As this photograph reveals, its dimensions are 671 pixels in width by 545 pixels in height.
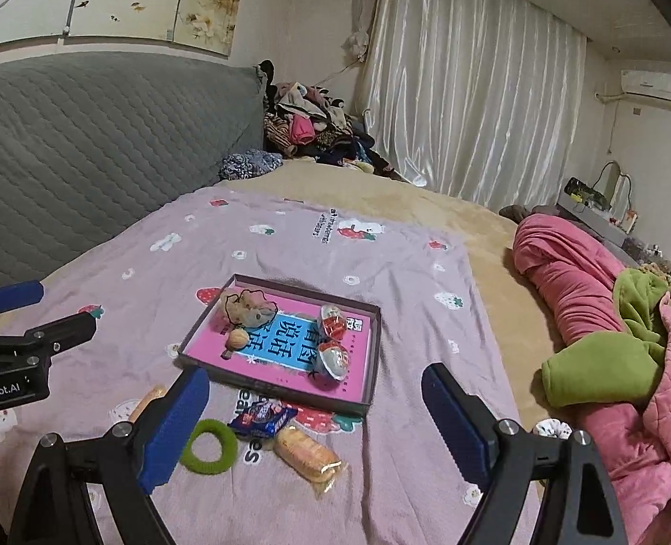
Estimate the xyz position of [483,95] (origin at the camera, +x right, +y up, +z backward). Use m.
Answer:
(1.343, 1.590, -2.029)

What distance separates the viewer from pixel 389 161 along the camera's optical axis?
2.378m

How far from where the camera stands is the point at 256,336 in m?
0.485

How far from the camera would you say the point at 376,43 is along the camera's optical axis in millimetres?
1946

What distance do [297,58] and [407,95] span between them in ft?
3.464

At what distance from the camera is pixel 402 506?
0.862 feet

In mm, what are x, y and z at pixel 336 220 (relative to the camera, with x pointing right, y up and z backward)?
(5, 168, -940)

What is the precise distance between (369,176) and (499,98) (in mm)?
1724

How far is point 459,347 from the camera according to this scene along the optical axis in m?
0.530

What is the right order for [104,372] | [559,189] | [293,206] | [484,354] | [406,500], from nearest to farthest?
1. [406,500]
2. [104,372]
3. [484,354]
4. [293,206]
5. [559,189]

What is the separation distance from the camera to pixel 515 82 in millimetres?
1889

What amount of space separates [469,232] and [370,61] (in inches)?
75.96

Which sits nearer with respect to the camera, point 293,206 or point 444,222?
point 293,206

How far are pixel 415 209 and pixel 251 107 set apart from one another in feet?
3.544

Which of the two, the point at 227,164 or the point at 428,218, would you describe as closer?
the point at 428,218

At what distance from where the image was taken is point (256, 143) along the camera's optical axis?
1.600 metres

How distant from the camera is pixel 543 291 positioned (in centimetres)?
74.1

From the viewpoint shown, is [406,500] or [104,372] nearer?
[406,500]

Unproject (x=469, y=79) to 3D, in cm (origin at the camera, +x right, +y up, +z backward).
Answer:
(119.8, 170.1, -197.4)

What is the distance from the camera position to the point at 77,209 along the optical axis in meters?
0.550

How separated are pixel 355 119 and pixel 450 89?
35.93 inches

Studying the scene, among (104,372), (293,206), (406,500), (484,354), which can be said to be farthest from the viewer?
(293,206)

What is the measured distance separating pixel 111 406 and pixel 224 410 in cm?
17.4
